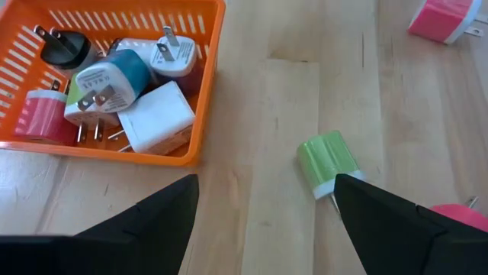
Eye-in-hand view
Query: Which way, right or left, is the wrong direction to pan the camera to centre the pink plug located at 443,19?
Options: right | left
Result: left
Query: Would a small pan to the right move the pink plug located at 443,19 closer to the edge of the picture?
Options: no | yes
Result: no
